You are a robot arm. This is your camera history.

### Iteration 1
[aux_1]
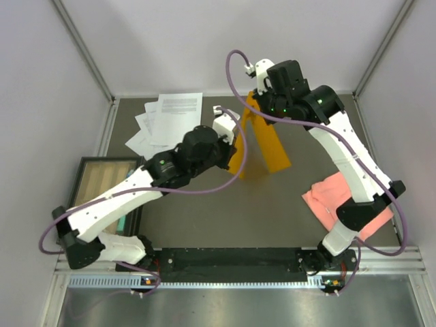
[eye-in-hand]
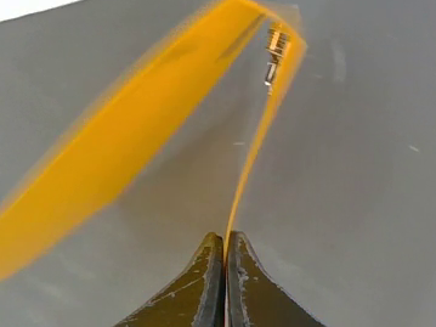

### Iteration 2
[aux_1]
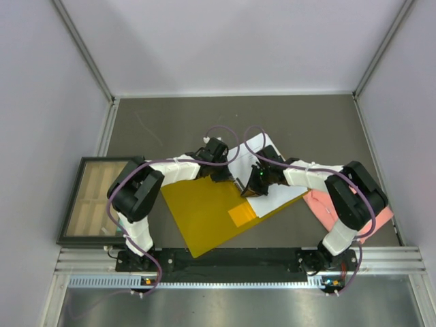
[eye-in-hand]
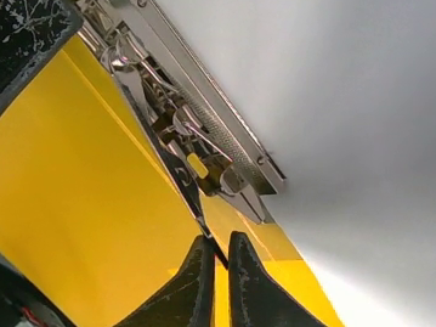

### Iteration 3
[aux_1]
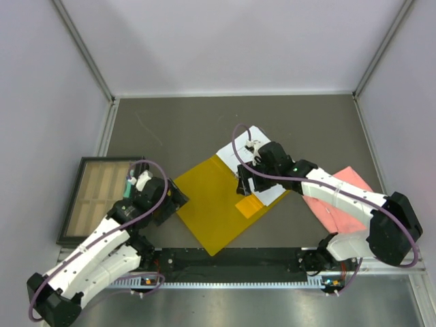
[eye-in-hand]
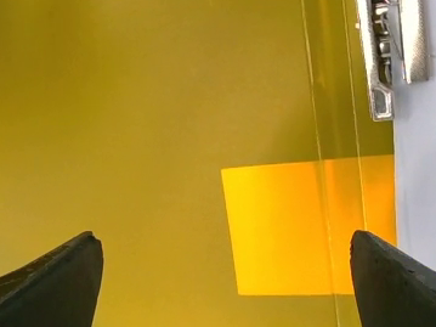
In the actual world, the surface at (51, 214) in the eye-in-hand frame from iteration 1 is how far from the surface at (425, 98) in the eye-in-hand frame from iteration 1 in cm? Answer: 40.2 cm
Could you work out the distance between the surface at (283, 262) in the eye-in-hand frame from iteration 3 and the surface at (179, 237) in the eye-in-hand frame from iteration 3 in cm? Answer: 6.2 cm
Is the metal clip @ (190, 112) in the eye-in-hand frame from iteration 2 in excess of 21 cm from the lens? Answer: No
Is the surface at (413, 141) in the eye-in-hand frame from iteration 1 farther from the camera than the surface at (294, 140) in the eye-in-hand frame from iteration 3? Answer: Yes
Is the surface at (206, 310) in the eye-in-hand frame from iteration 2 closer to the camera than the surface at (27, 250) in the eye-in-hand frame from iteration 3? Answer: Yes
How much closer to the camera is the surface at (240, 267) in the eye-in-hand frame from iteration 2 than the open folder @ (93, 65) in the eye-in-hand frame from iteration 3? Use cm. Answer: 16.3 cm
